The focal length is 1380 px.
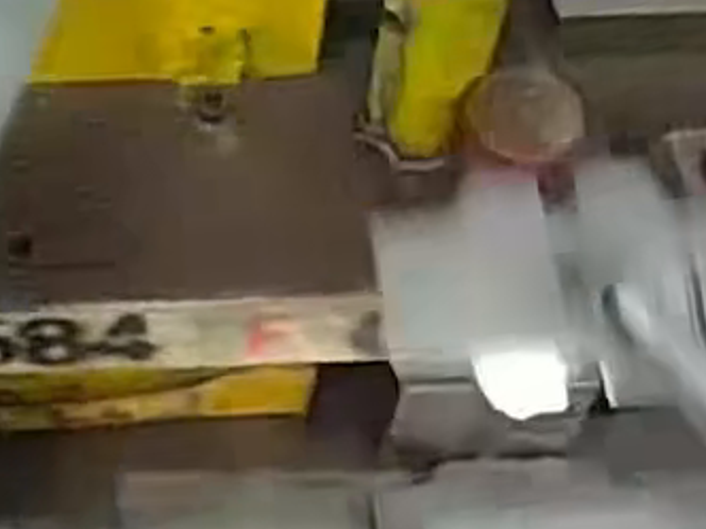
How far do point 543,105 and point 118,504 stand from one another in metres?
0.24

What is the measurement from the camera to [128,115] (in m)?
0.51

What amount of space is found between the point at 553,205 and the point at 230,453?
226mm

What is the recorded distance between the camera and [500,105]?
0.48m

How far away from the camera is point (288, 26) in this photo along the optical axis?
50.9cm

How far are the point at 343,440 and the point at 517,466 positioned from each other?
72mm

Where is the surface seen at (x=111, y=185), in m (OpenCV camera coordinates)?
(-0.090, -0.029, 0.510)

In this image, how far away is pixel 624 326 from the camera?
15.27 inches

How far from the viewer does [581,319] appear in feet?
1.30

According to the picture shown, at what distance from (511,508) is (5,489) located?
0.678 feet

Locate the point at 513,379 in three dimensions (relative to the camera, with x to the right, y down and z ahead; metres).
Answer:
(0.045, 0.032, 0.399)

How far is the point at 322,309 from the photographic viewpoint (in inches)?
19.35

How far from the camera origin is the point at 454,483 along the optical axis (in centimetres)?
57.7

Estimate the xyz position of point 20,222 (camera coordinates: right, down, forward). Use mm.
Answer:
(-121, -16, 495)

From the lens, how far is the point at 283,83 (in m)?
0.52

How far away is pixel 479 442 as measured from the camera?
0.58 metres
